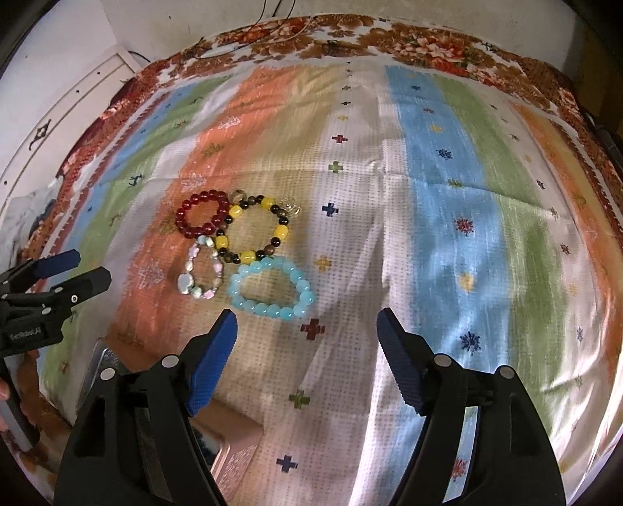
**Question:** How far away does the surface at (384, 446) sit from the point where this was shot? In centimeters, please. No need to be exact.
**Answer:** approximately 13 cm

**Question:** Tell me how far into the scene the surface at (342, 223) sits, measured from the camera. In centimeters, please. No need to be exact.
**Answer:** approximately 23 cm

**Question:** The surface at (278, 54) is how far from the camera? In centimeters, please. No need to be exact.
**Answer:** approximately 52 cm

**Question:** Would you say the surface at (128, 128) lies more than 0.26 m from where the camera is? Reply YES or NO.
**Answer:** YES

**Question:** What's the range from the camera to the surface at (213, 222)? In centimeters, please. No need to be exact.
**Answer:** approximately 25 cm

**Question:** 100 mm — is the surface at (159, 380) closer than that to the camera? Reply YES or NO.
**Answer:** YES

